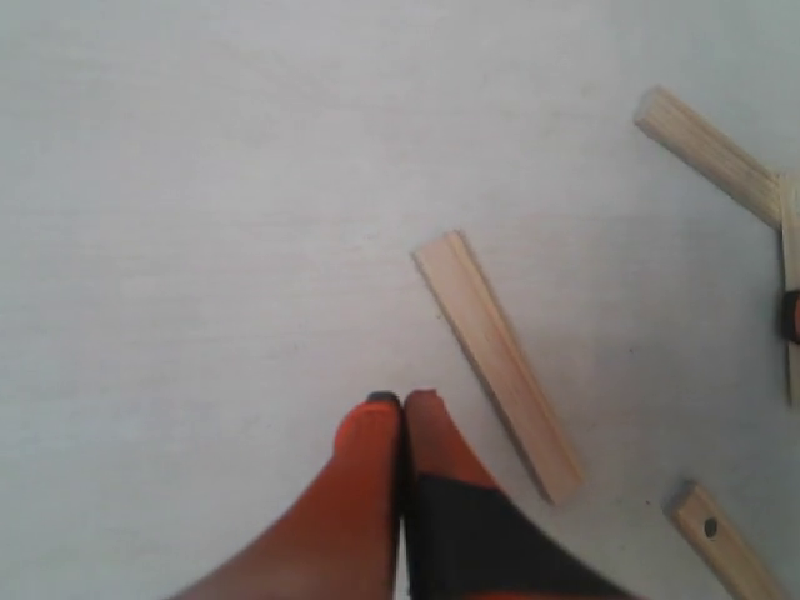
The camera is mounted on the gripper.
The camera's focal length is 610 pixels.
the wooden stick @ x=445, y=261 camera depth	225 mm
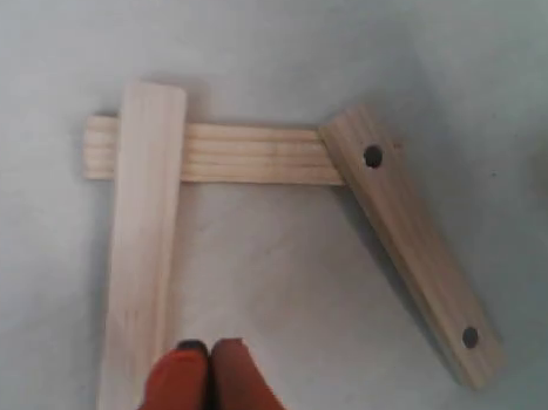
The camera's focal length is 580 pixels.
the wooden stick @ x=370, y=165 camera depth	192 mm
